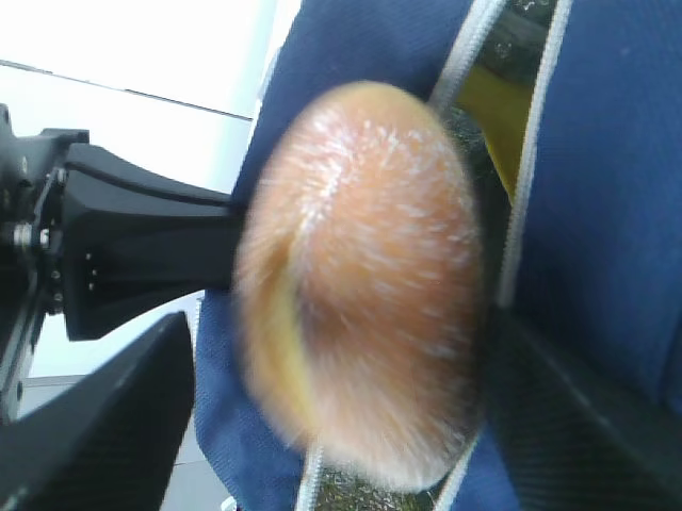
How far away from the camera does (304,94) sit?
0.153 meters

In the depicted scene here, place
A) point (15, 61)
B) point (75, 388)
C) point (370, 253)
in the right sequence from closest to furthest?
point (75, 388) → point (370, 253) → point (15, 61)

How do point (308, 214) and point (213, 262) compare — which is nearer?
point (308, 214)

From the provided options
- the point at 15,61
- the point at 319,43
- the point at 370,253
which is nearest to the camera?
the point at 370,253

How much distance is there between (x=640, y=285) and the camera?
3.60 inches

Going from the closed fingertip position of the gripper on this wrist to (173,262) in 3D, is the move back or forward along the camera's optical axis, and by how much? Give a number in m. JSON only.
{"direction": "forward", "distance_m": 0.057}

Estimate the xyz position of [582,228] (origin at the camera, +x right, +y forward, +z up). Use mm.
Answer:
(45, 100, 1)

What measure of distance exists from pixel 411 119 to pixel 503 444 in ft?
0.234

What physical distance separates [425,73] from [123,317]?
0.412 ft

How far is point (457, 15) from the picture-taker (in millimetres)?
130

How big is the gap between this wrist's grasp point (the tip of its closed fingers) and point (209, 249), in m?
0.078

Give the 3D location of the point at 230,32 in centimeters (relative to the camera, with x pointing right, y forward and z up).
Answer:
(-15.4, 71.8, 27.8)

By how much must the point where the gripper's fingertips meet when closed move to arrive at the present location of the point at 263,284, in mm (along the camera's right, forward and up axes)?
(-18, 5, 14)

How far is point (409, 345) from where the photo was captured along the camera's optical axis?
114 mm

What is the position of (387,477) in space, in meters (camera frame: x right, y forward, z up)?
(0.010, 0.118, -0.054)

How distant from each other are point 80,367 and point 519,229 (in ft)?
2.844

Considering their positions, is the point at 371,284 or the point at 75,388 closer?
the point at 75,388

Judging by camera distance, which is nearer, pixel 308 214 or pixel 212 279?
pixel 308 214

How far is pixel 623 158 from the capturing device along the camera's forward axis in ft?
0.311

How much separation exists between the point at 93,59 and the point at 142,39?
0.210ft

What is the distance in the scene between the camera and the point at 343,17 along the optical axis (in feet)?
0.468

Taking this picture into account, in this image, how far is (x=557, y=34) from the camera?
102 millimetres

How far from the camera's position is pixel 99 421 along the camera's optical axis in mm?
76

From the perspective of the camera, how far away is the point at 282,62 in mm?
155

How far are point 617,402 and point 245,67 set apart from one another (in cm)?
74.3

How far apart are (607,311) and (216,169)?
74.7 cm

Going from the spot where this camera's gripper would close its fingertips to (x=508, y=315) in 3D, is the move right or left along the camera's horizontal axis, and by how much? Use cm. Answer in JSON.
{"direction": "right", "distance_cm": 3.6}
